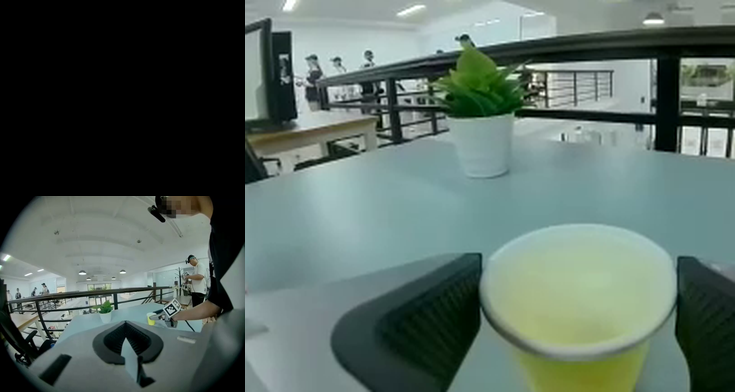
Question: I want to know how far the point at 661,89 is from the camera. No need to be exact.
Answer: About 556 mm.

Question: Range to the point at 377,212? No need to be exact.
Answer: About 391 mm.

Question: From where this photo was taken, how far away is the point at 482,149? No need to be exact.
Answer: About 427 mm.

